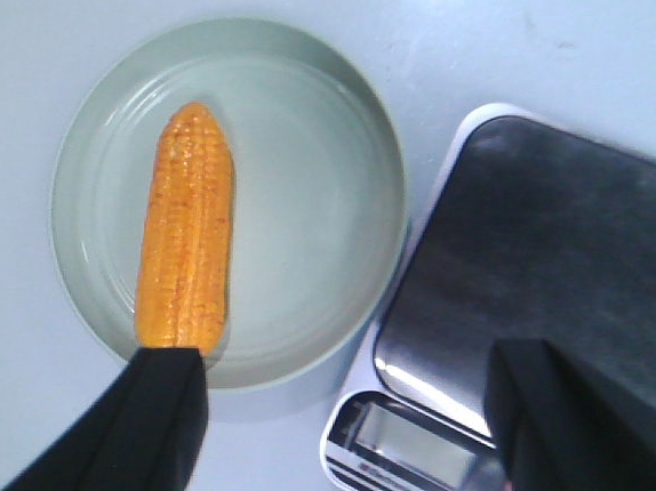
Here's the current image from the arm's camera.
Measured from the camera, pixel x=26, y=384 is 34.2 centimetres away.
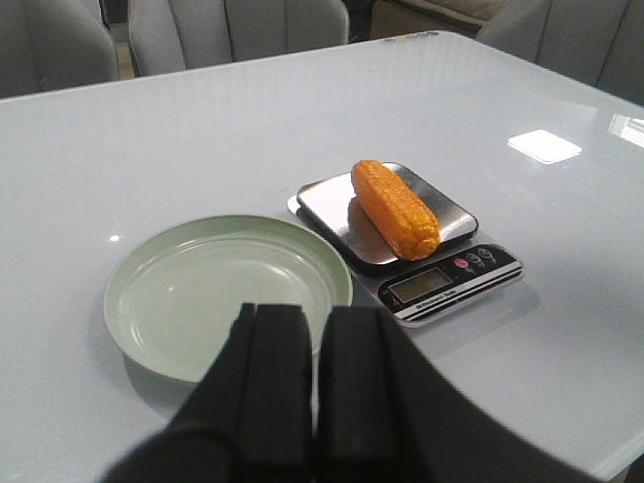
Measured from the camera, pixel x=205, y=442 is 7.2 centimetres away.
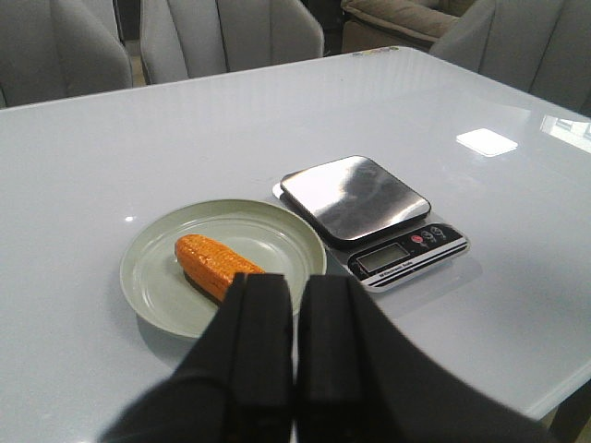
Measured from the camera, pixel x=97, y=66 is 99.1 centimetres away.
